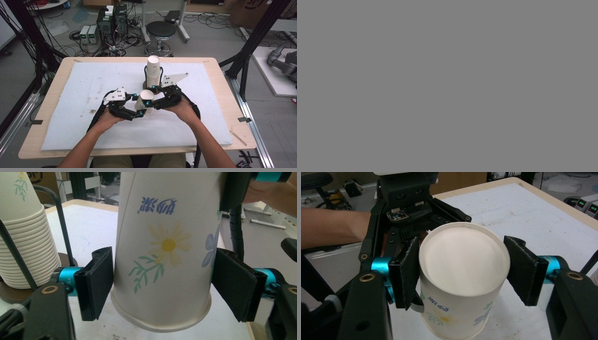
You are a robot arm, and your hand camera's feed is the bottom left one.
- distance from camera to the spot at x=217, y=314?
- I'd say 219 mm.
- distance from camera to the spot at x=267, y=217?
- I'd say 2915 mm.
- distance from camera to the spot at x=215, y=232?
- I'd say 79 mm.
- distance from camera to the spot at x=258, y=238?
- I'd say 1993 mm.
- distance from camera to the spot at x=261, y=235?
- I'd say 2095 mm.
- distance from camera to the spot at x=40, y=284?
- I'd say 210 mm.
